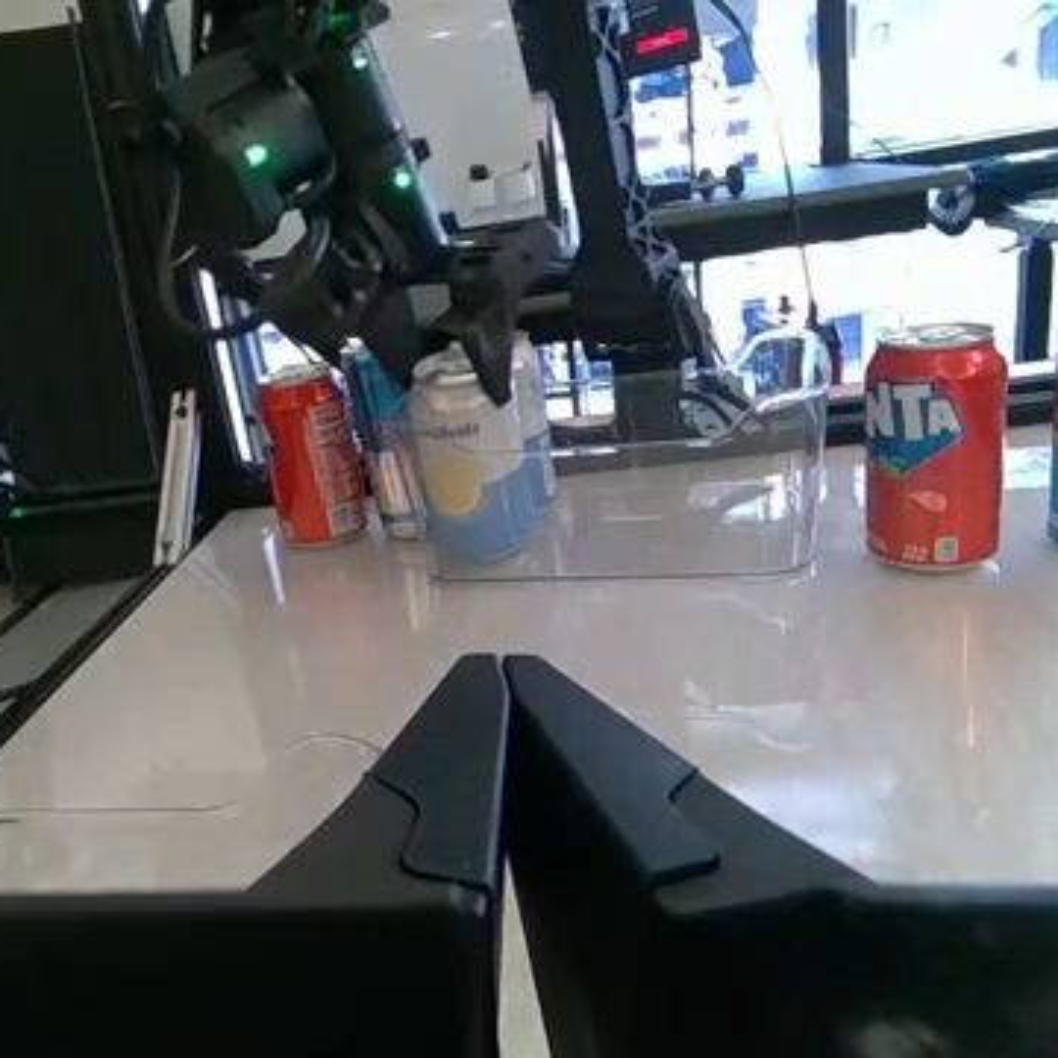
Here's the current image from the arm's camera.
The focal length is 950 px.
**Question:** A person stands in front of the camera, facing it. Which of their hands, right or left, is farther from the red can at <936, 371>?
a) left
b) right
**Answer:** b)

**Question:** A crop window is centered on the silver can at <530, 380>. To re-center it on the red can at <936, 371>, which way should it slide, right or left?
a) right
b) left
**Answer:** a)

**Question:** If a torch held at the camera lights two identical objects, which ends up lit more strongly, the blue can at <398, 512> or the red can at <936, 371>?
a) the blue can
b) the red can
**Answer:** b)

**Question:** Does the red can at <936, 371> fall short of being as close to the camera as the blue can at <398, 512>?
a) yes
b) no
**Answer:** b)

